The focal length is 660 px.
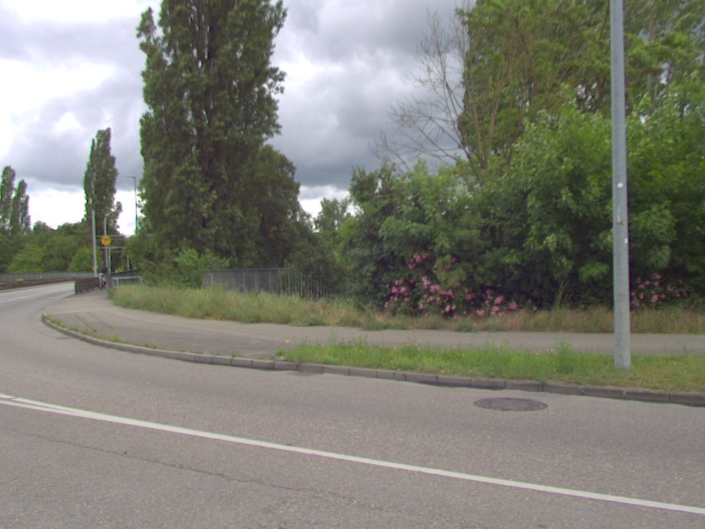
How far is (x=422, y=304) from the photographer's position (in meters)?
16.7

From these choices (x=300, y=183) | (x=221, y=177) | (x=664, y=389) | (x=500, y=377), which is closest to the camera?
(x=664, y=389)

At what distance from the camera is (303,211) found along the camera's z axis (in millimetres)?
42717

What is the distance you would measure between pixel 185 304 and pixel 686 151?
1459 centimetres

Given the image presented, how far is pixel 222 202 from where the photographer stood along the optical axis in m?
33.2

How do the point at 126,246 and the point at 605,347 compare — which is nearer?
the point at 605,347

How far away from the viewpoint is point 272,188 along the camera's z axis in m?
37.7

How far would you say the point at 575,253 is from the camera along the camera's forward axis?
1531cm

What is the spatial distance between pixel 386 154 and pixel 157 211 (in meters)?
17.5

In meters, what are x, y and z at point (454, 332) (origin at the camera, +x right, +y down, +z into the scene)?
(2.26, 1.47, 14.67)

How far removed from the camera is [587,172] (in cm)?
1496

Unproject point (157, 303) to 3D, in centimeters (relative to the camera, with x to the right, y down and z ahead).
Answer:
(-704, 137, 2350)

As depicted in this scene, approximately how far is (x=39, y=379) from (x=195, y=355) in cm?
300

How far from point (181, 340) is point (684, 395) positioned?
10142 mm

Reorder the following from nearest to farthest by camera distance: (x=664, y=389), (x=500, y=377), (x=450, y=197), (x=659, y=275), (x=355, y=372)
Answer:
(x=664, y=389), (x=500, y=377), (x=355, y=372), (x=659, y=275), (x=450, y=197)

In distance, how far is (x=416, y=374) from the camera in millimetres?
9805

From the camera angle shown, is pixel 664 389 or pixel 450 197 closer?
pixel 664 389

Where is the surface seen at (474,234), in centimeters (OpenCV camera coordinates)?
(285, -69, 1560)

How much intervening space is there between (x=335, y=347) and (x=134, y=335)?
6.13 m

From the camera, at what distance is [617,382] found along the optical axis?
338 inches

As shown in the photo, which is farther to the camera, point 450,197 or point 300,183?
point 300,183

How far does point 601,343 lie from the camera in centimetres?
1217

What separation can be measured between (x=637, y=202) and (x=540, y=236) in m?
2.25
